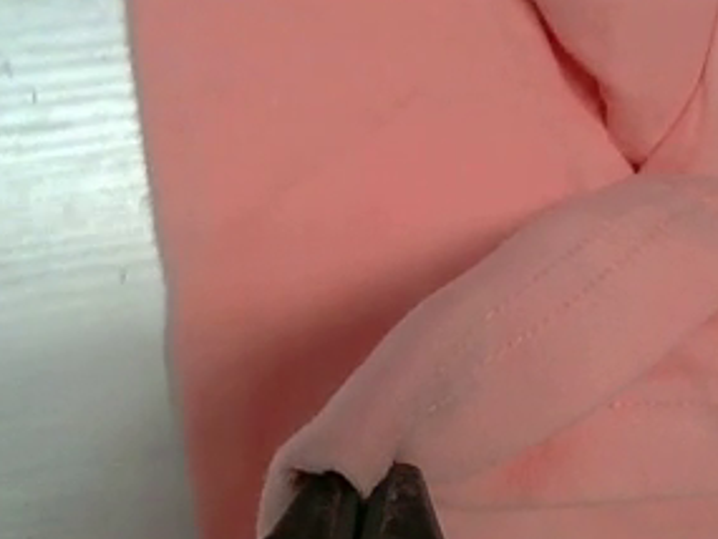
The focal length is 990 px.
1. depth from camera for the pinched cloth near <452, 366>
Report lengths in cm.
~15.6 centimetres.
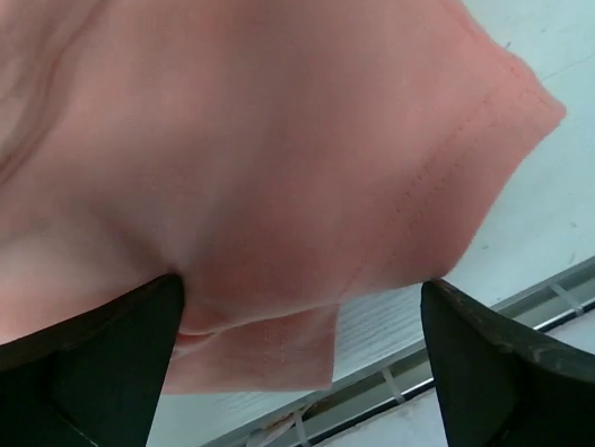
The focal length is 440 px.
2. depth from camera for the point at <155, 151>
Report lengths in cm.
~12.4 centimetres.
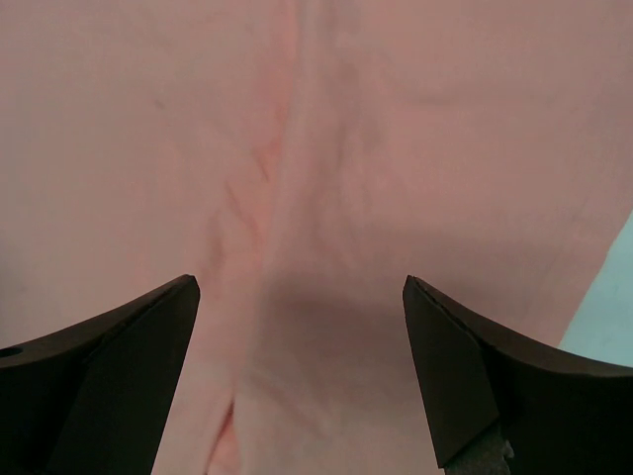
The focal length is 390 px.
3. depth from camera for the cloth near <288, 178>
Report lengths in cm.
~24.1 centimetres.
